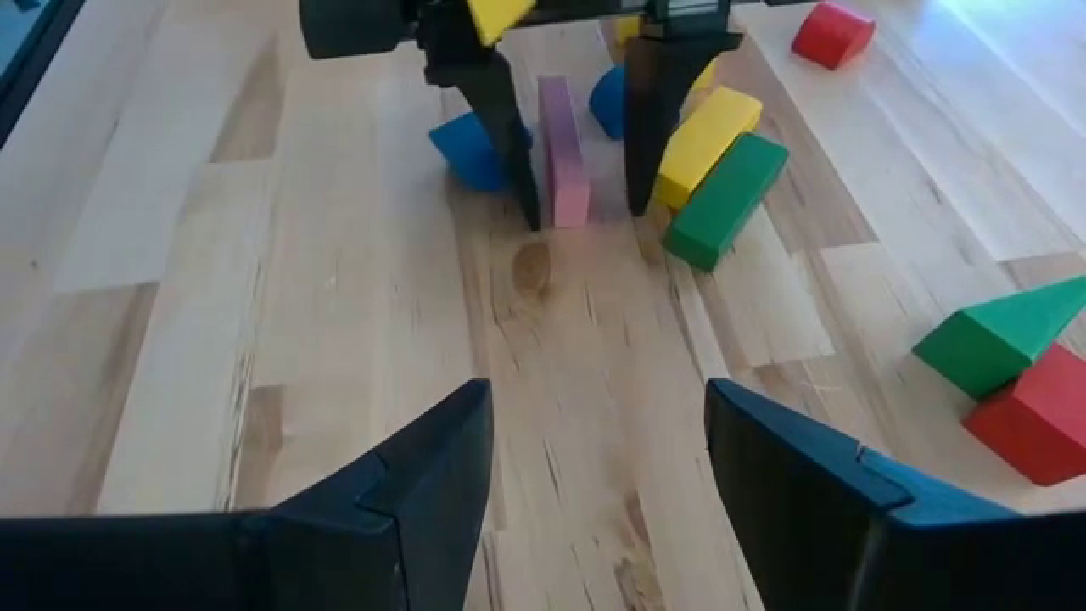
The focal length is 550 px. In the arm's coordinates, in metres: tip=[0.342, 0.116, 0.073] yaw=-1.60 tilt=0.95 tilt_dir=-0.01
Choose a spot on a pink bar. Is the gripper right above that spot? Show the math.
Pink bar: pixel (567, 172)
Going straight down, the gripper lands at: (592, 508)
Gap right in the image ≈ -0.007 m
Gap up in the image ≈ 0.131 m
Image right, in the arm's axes = (cos(yaw), sin(yaw)) = (cos(-1.60), sin(-1.60)) = (-0.029, -1.000)
Image up, in the arm's axes = (-sin(yaw), cos(yaw)) = (1.000, -0.029)
Move = gap right × image right + gap up × image up = -0.007 × (-0.029, -1.000) + 0.131 × (1.000, -0.029) = (0.131, 0.003) m
New position = tip + move = (0.342, 0.116) + (0.131, 0.003) = (0.473, 0.119) m
Length of the move = √(0.131² + 0.003²) = 0.131 m
Lined up (within 0.02 m)? 0.131 ≥ 0.02, so no
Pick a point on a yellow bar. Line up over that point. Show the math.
Yellow bar: pixel (725, 116)
Going straight down, the gripper lands at: (592, 508)
Gap right in the image ≈ 0.070 m
Gap up in the image ≈ 0.178 m
Image right, in the arm's axes = (cos(yaw), sin(yaw)) = (cos(-1.60), sin(-1.60)) = (-0.029, -1.000)
Image up, in the arm's axes = (-sin(yaw), cos(yaw)) = (1.000, -0.029)
Move = gap right × image right + gap up × image up = 0.070 × (-0.029, -1.000) + 0.178 × (1.000, -0.029) = (0.176, -0.075) m
New position = tip + move = (0.342, 0.116) + (0.176, -0.075) = (0.518, 0.041) m
Length of the move = √(0.176² + (-0.075)²) = 0.191 m
Already lined up (within 0.02 m)? 0.191 ≥ 0.02, so no
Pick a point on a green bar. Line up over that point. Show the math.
Green bar: pixel (703, 229)
Going straight down, the gripper lands at: (592, 508)
Gap right in the image ≈ 0.049 m
Gap up in the image ≈ 0.106 m
Image right, in the arm's axes = (cos(yaw), sin(yaw)) = (cos(-1.60), sin(-1.60)) = (-0.029, -1.000)
Image up, in the arm's axes = (-sin(yaw), cos(yaw)) = (1.000, -0.029)
Move = gap right × image right + gap up × image up = 0.049 × (-0.029, -1.000) + 0.106 × (1.000, -0.029) = (0.105, -0.052) m
New position = tip + move = (0.342, 0.116) + (0.105, -0.052) = (0.447, 0.064) m
Length of the move = √(0.105² + (-0.052)²) = 0.117 m
Already lined up (within 0.02 m)? 0.117 ≥ 0.02, so no
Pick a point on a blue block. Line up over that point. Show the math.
Blue block: pixel (608, 92)
Going straight down, the gripper lands at: (592, 508)
Gap right in the image ≈ 0.014 m
Gap up in the image ≈ 0.196 m
Image right, in the arm's axes = (cos(yaw), sin(yaw)) = (cos(-1.60), sin(-1.60)) = (-0.029, -1.000)
Image up, in the arm's axes = (-sin(yaw), cos(yaw)) = (1.000, -0.029)
Move = gap right × image right + gap up × image up = 0.014 × (-0.029, -1.000) + 0.196 × (1.000, -0.029) = (0.196, -0.020) m
New position = tip + move = (0.342, 0.116) + (0.196, -0.020) = (0.538, 0.096) m
Length of the move = √(0.196² + (-0.020)²) = 0.197 m
Already lined up (within 0.02 m)? 0.197 ≥ 0.02, so no
